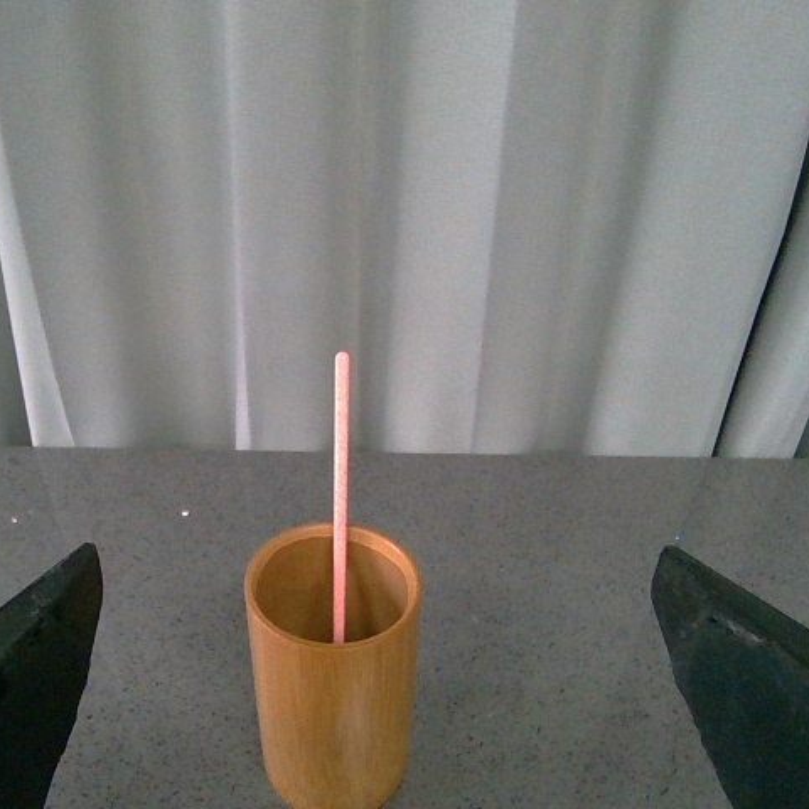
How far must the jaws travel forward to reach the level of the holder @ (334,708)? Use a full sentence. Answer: Along the gripper's pointing direction, the holder @ (334,708) lies ahead of the fingertips by 11.7 cm.
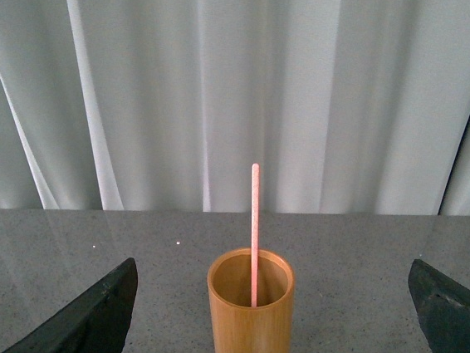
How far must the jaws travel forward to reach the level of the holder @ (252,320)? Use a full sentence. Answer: Along the gripper's pointing direction, the holder @ (252,320) lies ahead of the fingertips by 11.8 cm.
